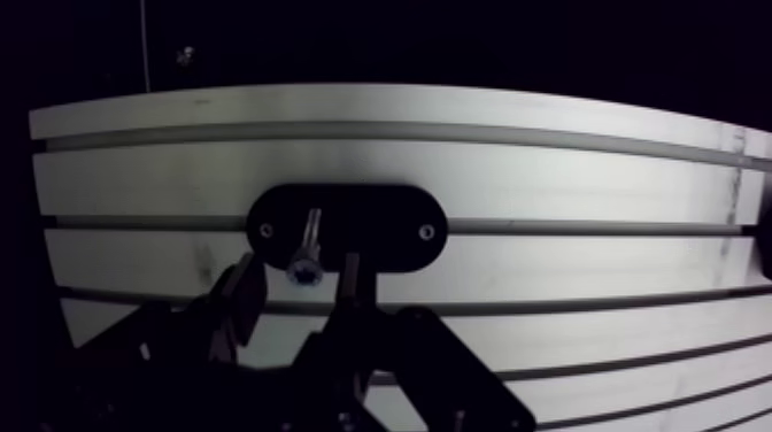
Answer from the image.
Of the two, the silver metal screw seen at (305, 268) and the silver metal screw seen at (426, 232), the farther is the silver metal screw seen at (426, 232).
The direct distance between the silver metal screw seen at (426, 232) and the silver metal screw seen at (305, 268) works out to 7.1 cm.
